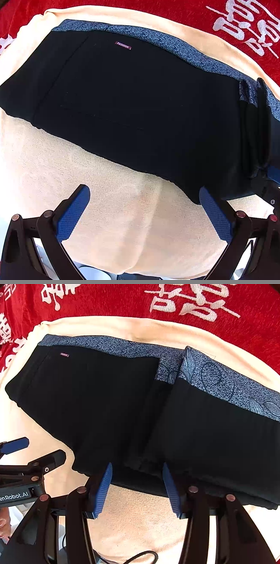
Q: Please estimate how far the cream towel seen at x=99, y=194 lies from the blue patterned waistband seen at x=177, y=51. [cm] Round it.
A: It's about 25 centimeters.
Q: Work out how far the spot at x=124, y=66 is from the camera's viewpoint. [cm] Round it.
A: Around 17 centimeters.
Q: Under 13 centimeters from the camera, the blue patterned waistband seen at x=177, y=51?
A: no
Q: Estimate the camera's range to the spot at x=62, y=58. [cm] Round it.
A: Roughly 16 centimeters.
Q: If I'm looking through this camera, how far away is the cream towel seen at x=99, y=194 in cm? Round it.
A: Roughly 16 centimeters from the viewpoint.
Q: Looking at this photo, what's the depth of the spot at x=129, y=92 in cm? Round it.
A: Close to 16 centimeters.
